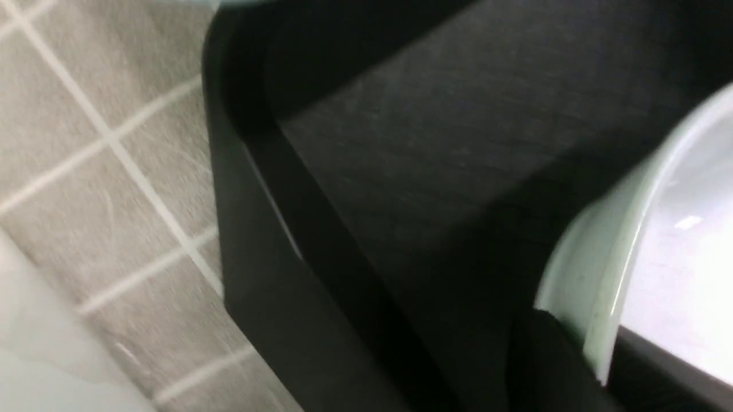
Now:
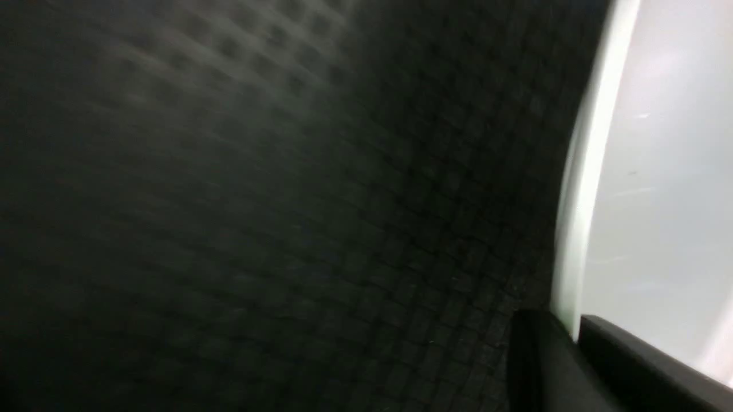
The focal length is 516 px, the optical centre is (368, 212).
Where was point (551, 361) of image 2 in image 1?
on the gripper
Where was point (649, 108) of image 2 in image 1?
out of view
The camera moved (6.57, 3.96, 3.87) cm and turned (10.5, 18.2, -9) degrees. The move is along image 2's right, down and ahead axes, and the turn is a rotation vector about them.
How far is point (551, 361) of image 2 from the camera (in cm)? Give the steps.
Match in image 1: it moves with the camera, so can't triangulate
Depth by eye: about 8.4 cm
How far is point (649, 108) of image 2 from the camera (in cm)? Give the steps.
Match in image 1: out of view, so can't triangulate
Depth by eye: about 19.6 cm
